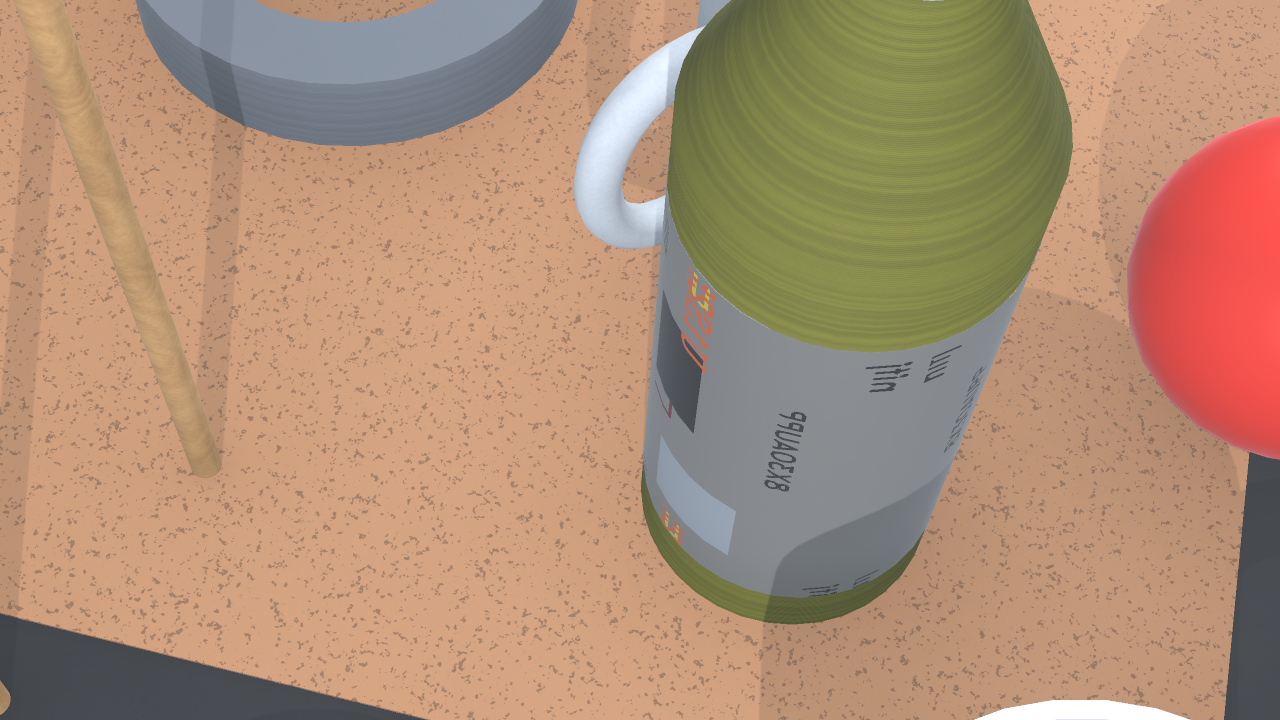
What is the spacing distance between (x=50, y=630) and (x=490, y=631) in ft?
0.296

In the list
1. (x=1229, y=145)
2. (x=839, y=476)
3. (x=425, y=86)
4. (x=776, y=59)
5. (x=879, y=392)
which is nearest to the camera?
(x=776, y=59)

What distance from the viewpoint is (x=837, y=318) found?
29.3 cm

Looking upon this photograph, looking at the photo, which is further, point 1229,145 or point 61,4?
point 1229,145

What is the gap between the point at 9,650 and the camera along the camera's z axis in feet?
1.289

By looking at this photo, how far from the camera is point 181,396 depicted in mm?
381

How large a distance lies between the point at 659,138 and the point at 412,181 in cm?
6.0

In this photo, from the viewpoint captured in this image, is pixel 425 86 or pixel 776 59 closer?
pixel 776 59

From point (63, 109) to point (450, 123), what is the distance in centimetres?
16.7

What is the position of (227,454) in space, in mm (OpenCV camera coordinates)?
(-89, 20, 416)

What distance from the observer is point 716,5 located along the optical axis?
38.1 centimetres

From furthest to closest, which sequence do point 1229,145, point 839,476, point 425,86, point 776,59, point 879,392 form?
point 425,86, point 1229,145, point 839,476, point 879,392, point 776,59

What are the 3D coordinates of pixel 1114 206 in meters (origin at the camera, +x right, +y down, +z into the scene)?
(0.112, -0.036, 0.456)

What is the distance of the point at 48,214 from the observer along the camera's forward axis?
444mm

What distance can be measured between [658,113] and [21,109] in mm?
173

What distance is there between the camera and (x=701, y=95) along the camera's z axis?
0.290m

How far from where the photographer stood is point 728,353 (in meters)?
0.316

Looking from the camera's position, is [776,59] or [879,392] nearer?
[776,59]

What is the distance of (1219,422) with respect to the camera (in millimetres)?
396

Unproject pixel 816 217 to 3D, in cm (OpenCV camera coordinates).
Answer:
(2.6, -2.1, 27.9)

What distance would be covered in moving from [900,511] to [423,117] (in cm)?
15.9

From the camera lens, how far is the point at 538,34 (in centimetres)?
45.7

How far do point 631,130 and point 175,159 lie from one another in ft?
0.437
